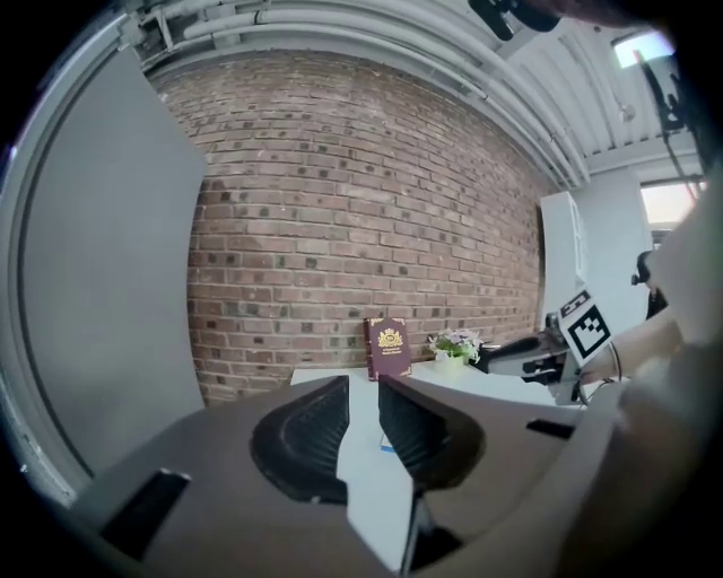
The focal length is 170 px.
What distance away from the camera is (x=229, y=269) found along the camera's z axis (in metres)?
0.506

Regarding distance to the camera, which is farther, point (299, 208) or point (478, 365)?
point (478, 365)

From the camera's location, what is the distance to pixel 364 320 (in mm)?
614

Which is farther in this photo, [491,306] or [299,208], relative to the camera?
[491,306]

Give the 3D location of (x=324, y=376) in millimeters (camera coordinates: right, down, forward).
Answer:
(-138, 317, 564)

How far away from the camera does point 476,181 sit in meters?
0.774

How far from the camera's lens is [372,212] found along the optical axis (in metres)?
0.629

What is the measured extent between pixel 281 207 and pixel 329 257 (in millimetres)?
255

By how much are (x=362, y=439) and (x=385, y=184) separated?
842 millimetres

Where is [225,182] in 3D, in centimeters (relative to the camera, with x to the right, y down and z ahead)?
(-51.8, -40.2, 47.1)

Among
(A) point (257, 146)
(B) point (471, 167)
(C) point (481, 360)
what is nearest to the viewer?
(A) point (257, 146)

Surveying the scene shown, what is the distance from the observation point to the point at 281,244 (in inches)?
21.67

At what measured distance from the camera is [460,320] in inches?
30.67

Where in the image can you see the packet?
(386, 444)

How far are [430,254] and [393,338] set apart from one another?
39.5 cm

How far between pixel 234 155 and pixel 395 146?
689 millimetres

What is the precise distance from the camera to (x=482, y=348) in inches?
24.69

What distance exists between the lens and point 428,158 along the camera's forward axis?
68.4cm
